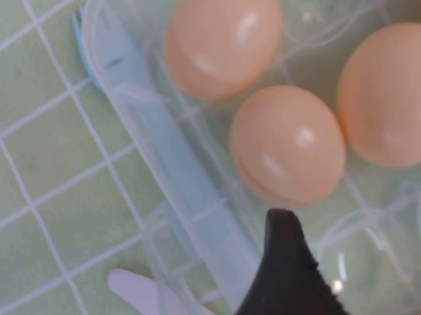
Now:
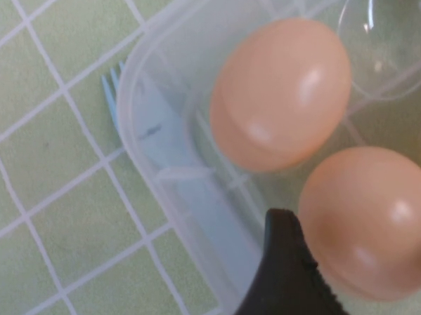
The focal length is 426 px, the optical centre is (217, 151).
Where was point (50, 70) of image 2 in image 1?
[24, 5]
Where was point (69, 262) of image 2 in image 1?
[38, 178]
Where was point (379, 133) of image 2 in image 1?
[307, 76]
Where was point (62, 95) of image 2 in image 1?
[34, 28]
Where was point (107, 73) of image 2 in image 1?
[76, 10]
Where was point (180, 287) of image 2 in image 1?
[135, 200]
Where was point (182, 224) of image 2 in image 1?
[139, 148]
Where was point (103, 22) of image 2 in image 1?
out of view
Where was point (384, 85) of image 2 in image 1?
[314, 35]
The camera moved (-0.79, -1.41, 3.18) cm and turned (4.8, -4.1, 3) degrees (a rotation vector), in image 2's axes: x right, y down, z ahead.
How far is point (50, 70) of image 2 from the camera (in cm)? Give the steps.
In image 1: (24, 5)
Lens distortion: small
Corrected for the turn = (24, 5) rotated by (-4.8, 4.1, -3) degrees = (58, 56)
Shift in y = 56 - 70 = -14 px
Pixels from centre = 56 - 151 = -95 px
Depth = (focal length · move down - pixels from centre · move ahead) / shift = (426 · (-1.41) - (-95) · 3.18) / (-14) = (-600.66 - (-302.1)) / (-14) = -298.56 / (-14) = 21.3 cm
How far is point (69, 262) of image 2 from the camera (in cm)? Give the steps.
In image 1: (38, 178)
Lens distortion: small
Corrected for the turn = (38, 178) rotated by (-4.8, 4.1, -3) degrees = (74, 221)
Shift in y = 221 - 262 = -41 px
Pixels from centre = 221 - 151 = 70 px
Depth = (focal length · move down - pixels from centre · move ahead) / shift = (426 · (-1.41) - 70 · 3.18) / (-41) = (-600.66 - 222.6) / (-41) = -823.26 / (-41) = 20.1 cm
